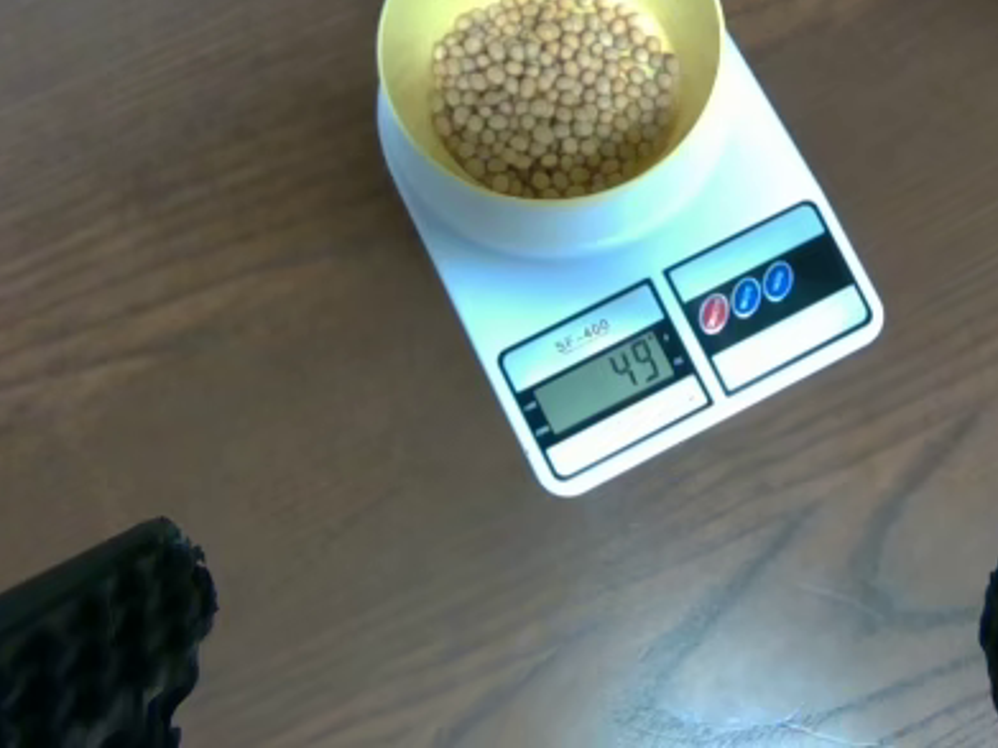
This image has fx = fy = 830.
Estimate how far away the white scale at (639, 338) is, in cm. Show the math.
Actual size ≈ 15.1 cm
Opposite edges: (470, 338), (808, 169)
Apparent size = √((808 - 470)² + (338 - 169)²) = 378 px
Depth = focal length · actual size / apparent size = 830 · 15.1 / 378 = 33.2 cm
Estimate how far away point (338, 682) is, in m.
0.314
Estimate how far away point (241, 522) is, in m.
0.327
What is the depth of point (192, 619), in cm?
9.3
